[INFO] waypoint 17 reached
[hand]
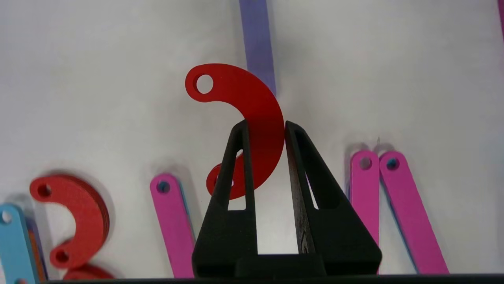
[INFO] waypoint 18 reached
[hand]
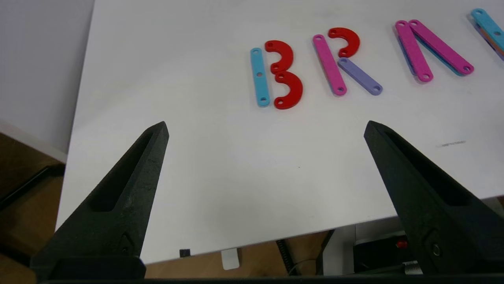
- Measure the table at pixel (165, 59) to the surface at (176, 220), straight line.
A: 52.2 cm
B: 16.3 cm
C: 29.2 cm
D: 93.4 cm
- C
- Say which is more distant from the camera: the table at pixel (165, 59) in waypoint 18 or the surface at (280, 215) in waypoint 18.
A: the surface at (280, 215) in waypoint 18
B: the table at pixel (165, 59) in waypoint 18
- B
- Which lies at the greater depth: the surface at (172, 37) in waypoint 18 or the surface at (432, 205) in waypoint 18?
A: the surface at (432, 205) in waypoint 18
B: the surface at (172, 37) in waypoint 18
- B
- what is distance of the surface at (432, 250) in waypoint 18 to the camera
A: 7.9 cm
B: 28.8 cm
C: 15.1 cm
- A
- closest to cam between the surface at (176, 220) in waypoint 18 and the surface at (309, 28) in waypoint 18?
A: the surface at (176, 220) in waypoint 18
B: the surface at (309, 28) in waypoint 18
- A
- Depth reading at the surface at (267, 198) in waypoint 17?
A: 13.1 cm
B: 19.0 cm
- B
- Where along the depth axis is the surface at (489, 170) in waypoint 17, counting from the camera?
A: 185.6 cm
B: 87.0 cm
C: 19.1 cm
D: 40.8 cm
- C
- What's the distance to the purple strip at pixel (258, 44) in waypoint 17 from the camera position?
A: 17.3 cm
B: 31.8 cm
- A
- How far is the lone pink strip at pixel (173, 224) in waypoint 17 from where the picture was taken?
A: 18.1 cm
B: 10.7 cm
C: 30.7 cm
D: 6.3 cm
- A
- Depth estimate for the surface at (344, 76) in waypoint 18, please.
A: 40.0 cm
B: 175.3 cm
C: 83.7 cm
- A
